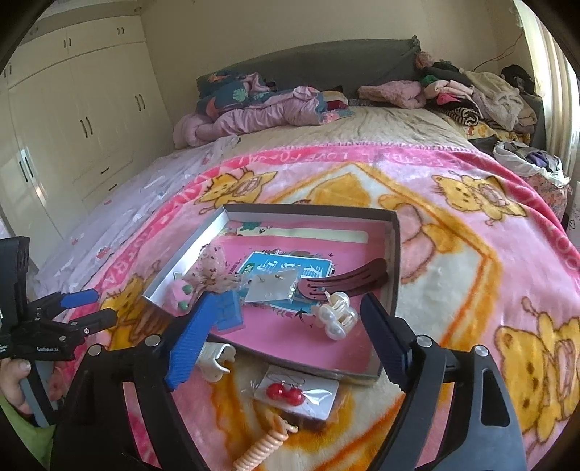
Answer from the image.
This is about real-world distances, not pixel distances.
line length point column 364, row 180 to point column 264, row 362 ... 0.40 m.
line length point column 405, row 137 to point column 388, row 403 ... 0.83 m.
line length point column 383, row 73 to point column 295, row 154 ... 1.48 m.
